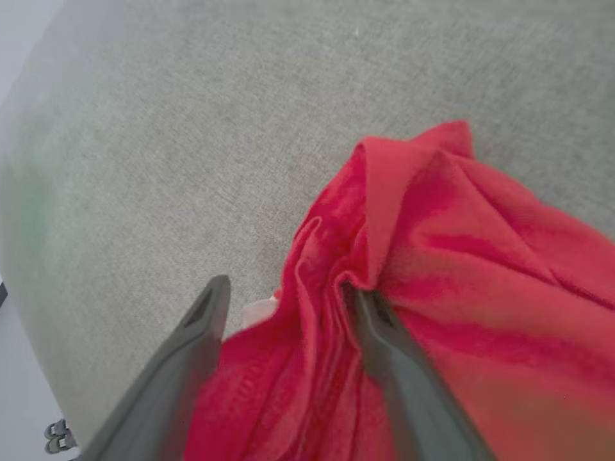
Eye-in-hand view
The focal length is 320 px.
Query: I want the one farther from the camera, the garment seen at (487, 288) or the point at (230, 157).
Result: The point at (230, 157) lies farther out.
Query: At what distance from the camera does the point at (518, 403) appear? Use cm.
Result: About 8.5 centimeters from the camera.
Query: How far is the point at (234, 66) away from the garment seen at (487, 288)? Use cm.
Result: My estimate is 15.5 centimeters.
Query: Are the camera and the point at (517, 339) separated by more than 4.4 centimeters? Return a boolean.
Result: true
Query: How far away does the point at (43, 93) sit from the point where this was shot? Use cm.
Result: It's 25.2 centimeters away.
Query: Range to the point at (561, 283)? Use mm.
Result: The camera is 88 millimeters from the point at (561, 283).
